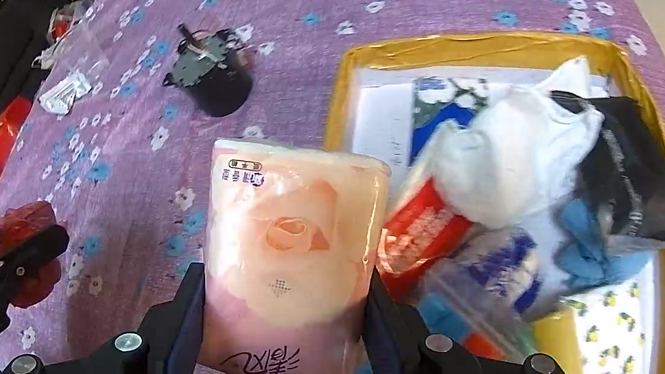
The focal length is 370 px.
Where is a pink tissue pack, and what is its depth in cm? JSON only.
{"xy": [296, 220], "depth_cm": 10.1}
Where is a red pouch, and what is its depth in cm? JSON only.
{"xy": [421, 231], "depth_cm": 18.7}
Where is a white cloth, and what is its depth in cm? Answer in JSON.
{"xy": [504, 169], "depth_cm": 15.5}
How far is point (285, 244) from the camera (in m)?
0.10
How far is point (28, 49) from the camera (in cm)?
116.9
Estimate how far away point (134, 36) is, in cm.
51.2
